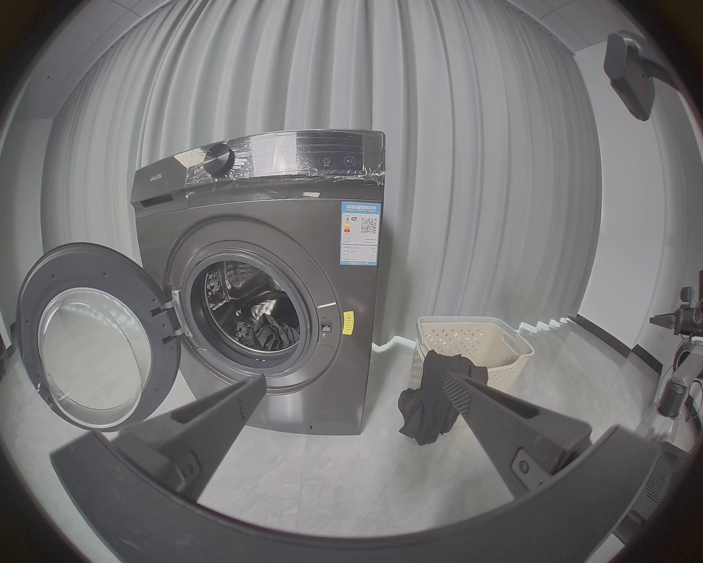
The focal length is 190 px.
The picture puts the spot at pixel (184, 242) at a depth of 12.9 inches.
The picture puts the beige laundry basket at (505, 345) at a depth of 23.3 inches.
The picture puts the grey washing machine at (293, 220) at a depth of 12.5 inches.
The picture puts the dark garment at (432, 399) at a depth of 17.8 inches.
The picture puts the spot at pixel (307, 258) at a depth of 13.7 inches.
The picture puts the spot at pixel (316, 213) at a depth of 12.4 inches.
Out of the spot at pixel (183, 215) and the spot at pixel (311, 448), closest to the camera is the spot at pixel (183, 215).
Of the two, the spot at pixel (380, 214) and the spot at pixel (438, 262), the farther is the spot at pixel (438, 262).
